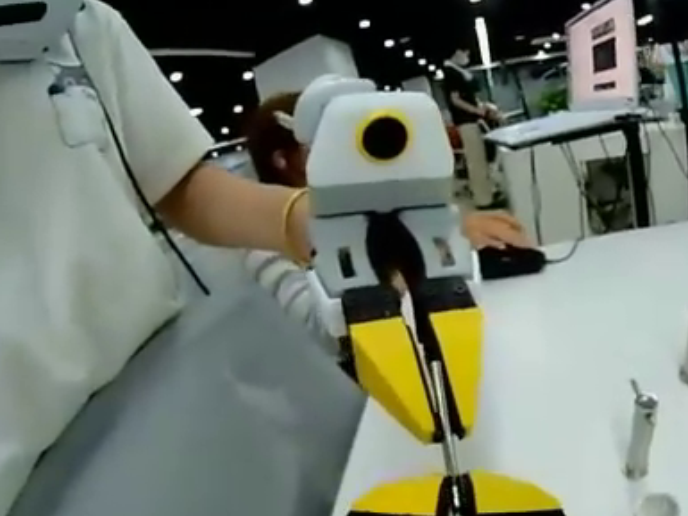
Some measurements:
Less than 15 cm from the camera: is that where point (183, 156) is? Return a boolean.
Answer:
false
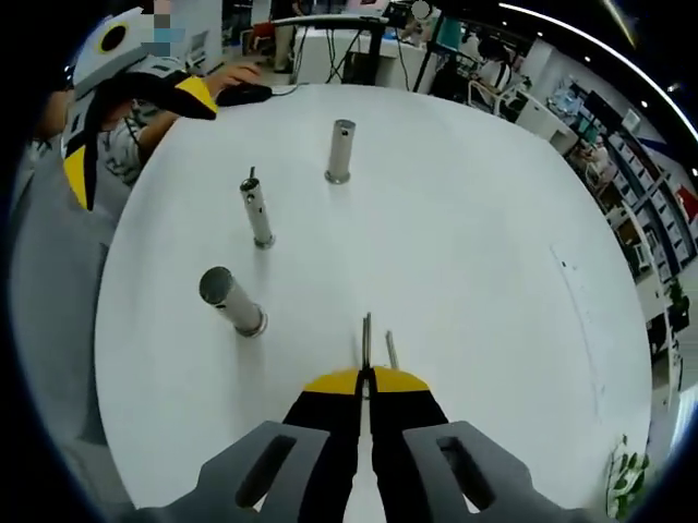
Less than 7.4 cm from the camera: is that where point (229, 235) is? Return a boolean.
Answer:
false
